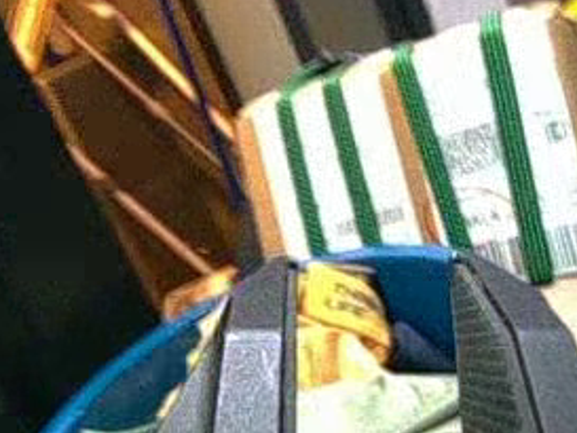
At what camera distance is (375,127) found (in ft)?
2.03

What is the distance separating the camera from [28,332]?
0.60 m

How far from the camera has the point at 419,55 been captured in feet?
1.96

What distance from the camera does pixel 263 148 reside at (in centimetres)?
66.5

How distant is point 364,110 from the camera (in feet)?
2.04

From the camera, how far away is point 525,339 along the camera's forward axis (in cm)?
8.7

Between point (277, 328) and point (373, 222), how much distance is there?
543 millimetres

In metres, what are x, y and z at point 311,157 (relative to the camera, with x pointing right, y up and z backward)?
(0.017, 0.046, -0.646)

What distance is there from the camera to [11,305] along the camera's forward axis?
598mm

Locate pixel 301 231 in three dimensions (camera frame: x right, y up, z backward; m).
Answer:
(0.009, -0.010, -0.654)

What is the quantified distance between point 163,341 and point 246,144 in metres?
0.17

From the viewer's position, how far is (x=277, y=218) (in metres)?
0.66

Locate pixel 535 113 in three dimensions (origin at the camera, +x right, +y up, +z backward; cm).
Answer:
(16.3, 6.9, -56.3)

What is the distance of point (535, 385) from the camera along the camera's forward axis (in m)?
0.08

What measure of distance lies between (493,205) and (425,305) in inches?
3.30

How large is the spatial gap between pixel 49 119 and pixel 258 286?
23.37 inches
